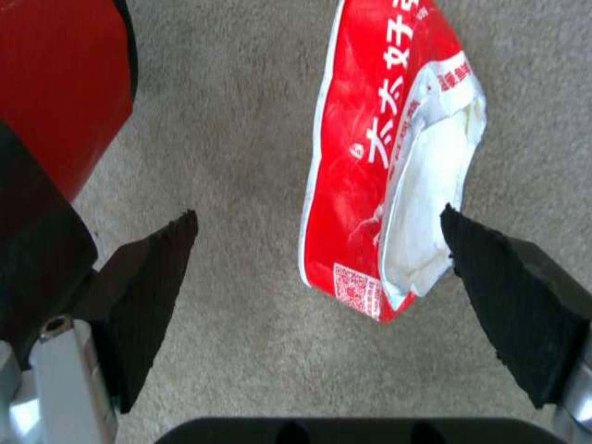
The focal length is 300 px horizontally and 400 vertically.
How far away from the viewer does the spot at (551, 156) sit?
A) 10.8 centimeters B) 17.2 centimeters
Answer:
B
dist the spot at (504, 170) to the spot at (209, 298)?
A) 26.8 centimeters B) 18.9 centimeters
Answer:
A
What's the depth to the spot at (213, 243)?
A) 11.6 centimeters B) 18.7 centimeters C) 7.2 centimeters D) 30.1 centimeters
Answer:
D
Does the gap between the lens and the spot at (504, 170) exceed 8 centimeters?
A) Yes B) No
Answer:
A
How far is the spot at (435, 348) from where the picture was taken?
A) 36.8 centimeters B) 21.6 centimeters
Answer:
B
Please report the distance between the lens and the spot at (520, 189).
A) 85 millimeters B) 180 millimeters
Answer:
B
